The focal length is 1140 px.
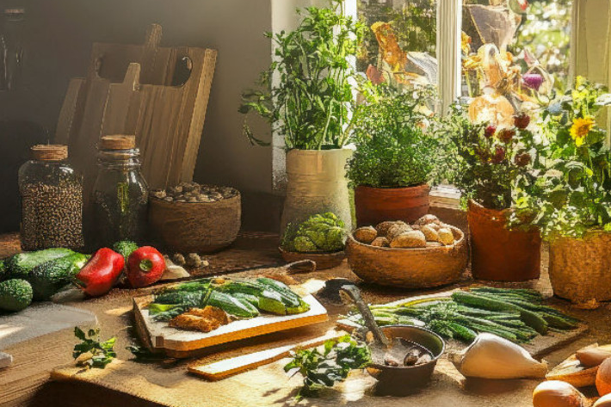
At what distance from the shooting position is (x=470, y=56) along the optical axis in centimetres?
231

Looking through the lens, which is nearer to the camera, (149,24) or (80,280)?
(80,280)

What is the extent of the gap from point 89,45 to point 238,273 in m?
0.93

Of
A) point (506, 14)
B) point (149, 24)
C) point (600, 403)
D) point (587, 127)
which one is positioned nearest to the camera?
point (600, 403)

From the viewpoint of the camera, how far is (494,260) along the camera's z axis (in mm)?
2060

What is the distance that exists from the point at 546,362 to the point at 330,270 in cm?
63

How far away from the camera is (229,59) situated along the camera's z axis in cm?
252

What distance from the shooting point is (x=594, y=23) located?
211 centimetres

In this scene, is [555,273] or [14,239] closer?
[555,273]

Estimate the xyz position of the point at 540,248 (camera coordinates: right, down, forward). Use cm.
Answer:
(43, 8, 206)

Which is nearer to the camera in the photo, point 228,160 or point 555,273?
point 555,273

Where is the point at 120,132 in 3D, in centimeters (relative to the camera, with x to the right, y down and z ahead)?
(-41, -16, 254)

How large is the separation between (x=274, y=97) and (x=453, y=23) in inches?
16.7

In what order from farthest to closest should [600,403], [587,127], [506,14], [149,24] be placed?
[149,24] > [506,14] > [587,127] > [600,403]

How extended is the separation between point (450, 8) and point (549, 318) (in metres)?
0.76

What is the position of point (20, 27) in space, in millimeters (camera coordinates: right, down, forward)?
(-653, -405, 2622)

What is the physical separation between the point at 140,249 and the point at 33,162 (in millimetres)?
346

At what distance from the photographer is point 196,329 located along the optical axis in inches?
68.8

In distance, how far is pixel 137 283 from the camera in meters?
2.09

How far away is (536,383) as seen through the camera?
1623mm

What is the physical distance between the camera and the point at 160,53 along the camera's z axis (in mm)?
2543

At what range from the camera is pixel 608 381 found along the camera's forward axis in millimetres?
1506

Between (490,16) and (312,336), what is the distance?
82cm
